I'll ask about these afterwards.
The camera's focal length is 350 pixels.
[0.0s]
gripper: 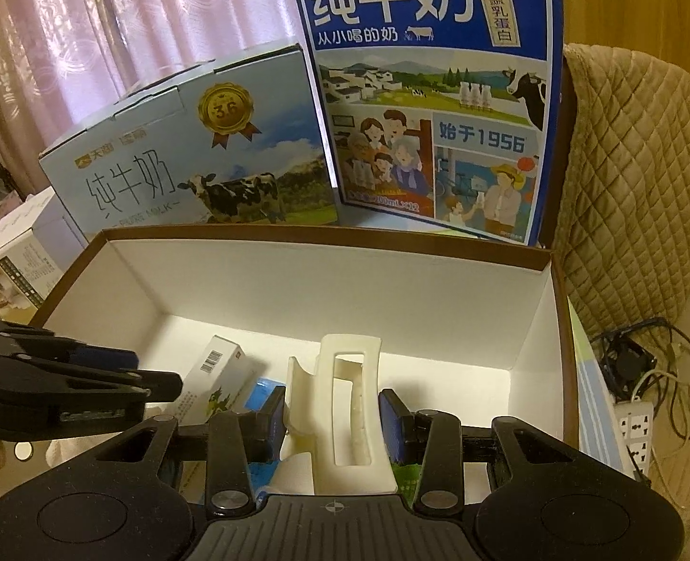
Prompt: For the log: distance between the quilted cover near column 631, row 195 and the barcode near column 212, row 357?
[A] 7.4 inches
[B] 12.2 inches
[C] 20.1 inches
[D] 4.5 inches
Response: C

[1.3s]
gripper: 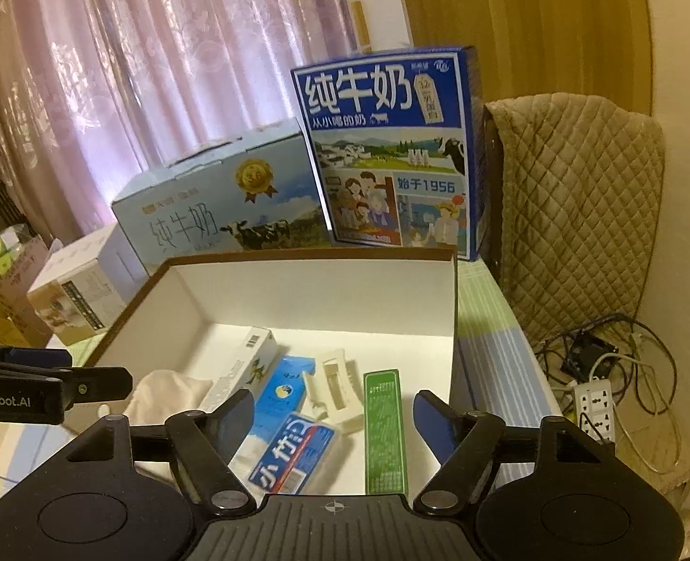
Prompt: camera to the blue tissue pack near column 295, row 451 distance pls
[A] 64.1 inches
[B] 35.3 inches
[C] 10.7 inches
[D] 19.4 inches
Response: C

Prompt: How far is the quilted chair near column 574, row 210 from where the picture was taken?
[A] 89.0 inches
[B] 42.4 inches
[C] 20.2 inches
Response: C

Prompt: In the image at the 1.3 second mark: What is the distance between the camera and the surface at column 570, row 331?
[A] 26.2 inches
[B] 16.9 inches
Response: A

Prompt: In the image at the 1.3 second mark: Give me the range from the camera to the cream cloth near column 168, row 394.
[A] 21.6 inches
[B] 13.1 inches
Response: B

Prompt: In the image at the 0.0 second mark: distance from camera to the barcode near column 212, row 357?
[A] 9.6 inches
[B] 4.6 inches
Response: A

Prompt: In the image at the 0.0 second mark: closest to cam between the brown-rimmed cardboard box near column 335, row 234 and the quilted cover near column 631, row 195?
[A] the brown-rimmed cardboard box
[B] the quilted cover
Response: A

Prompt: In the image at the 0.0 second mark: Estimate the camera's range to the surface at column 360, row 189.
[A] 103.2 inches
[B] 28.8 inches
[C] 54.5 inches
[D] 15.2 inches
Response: D

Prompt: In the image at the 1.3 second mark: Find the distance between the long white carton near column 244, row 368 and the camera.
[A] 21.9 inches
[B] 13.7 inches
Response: B

